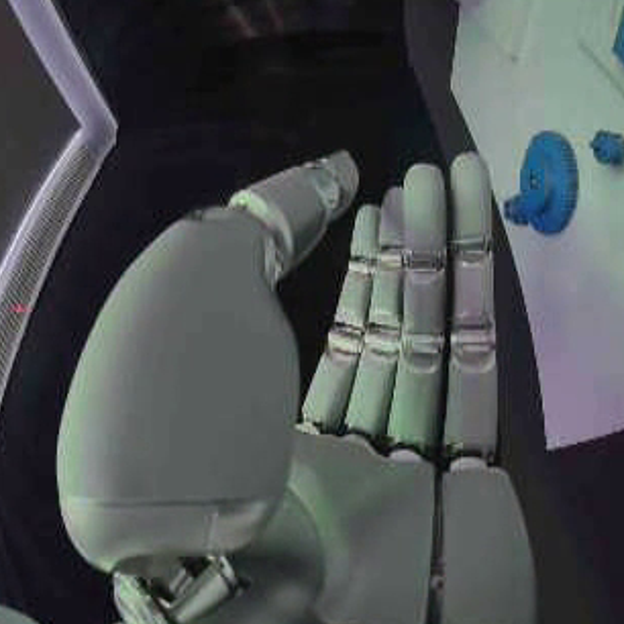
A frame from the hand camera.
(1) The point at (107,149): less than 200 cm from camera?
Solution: yes
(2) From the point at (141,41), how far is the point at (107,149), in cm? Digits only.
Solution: 50.7
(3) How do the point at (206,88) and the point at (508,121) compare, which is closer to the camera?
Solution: point at (508,121)
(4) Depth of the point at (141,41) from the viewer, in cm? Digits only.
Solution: 92.6
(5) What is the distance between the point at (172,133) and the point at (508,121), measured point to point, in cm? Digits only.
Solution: 127.6
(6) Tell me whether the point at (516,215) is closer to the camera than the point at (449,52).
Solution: yes
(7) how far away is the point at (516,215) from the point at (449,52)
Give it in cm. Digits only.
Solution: 26.9
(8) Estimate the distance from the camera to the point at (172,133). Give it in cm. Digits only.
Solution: 103.6
